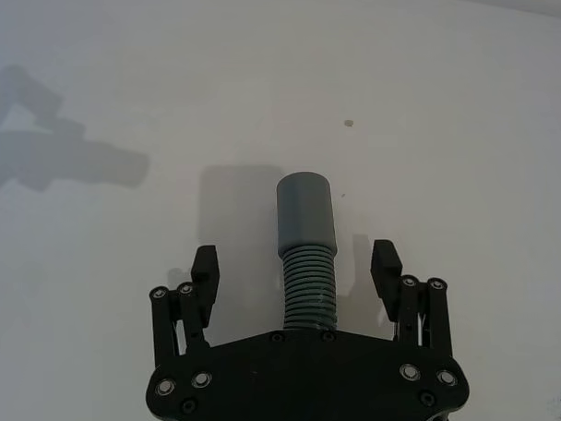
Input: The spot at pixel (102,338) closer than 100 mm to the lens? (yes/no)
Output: No.
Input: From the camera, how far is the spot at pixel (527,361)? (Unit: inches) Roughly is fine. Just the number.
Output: 7
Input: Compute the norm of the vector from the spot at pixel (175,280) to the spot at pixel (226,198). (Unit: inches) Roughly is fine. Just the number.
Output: 2
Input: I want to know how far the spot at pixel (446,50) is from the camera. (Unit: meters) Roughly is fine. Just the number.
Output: 0.26
